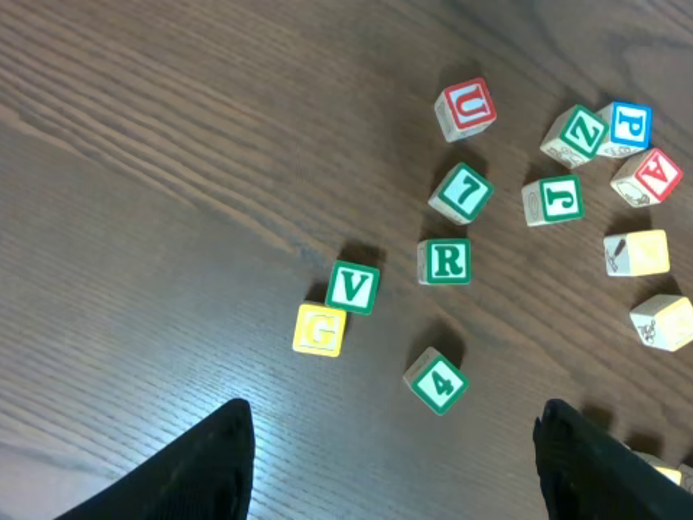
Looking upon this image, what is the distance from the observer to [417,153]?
33.8 cm

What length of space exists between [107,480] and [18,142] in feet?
0.76

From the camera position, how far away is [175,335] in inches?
12.99

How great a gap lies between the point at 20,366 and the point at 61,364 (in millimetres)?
25

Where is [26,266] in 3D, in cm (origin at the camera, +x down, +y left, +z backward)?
(0.4, 21.0, -32.8)

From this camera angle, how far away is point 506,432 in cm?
33.5

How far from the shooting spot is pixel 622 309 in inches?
13.37

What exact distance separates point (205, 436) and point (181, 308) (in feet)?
0.88

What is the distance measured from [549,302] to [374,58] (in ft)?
0.72

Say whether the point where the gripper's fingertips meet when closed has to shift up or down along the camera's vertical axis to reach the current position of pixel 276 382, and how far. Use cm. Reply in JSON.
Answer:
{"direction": "down", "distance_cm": 5.1}

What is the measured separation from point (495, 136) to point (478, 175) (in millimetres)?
52

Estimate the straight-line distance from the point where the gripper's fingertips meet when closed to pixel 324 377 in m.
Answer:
0.24

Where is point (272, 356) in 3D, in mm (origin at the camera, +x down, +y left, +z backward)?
(66, 51, -331)

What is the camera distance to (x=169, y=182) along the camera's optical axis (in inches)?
13.08

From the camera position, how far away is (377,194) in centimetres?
33.6

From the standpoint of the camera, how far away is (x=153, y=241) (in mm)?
331

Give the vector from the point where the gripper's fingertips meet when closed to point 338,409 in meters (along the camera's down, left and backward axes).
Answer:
(0.071, 0.013, -0.237)

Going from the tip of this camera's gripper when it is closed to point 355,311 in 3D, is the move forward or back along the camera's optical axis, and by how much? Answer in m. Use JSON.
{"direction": "forward", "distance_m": 0.209}

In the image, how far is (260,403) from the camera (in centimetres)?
33.1

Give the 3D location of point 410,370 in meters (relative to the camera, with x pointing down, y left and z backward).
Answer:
(0.078, -0.046, -0.328)

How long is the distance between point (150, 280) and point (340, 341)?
13.6 centimetres

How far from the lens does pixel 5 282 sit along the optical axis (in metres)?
0.33
